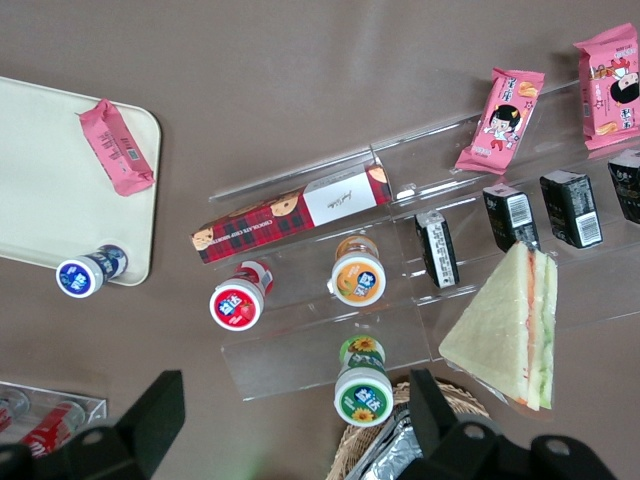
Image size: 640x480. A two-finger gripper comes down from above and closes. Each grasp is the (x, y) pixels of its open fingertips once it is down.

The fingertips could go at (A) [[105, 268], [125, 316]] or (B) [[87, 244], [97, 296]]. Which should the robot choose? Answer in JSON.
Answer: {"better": "B", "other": "finger_hits_object"}

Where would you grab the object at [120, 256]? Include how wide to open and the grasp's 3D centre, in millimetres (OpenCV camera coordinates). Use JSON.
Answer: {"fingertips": [[76, 248], [105, 293]], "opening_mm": 75, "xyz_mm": [-329, 44, 540]}

